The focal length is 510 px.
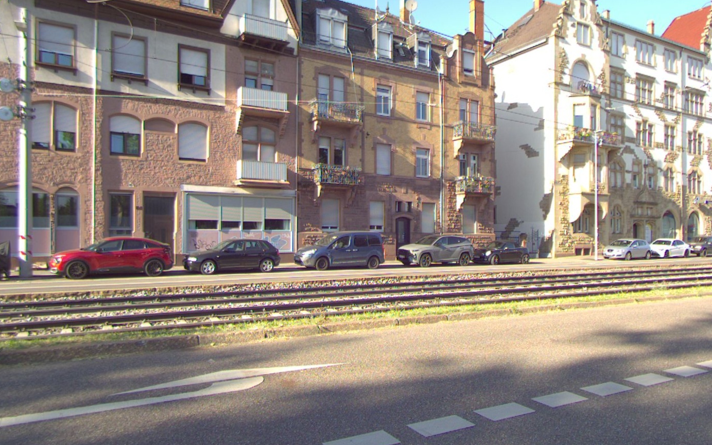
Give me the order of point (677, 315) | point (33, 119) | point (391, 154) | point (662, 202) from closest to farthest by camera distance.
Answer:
1. point (677, 315)
2. point (33, 119)
3. point (391, 154)
4. point (662, 202)

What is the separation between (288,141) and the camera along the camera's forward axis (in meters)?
27.8

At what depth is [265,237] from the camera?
89.0 feet

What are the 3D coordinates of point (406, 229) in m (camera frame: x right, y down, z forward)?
(3.21, 0.41, 31.95)

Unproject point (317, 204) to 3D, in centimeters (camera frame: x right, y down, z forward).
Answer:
(-214, -97, 2864)

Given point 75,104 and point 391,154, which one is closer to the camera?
point 75,104

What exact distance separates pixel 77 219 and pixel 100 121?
4.38 metres

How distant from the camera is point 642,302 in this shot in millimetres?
10340

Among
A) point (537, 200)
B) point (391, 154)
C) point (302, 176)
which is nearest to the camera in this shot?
point (302, 176)

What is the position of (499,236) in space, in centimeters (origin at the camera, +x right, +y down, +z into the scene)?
(1197, 117, 4223)

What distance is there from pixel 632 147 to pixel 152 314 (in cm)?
4444

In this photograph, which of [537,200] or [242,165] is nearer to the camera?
[242,165]

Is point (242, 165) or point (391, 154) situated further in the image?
point (391, 154)

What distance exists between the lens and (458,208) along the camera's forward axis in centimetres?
3356

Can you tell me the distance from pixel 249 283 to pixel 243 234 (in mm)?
12092

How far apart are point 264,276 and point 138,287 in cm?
485

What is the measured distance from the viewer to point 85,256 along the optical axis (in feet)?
61.7

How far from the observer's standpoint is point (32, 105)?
872 inches

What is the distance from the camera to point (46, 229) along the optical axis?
22295 mm

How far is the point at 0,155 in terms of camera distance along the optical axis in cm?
2135

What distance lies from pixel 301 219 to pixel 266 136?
473cm

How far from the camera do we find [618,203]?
42.5m

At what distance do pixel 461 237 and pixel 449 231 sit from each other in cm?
76
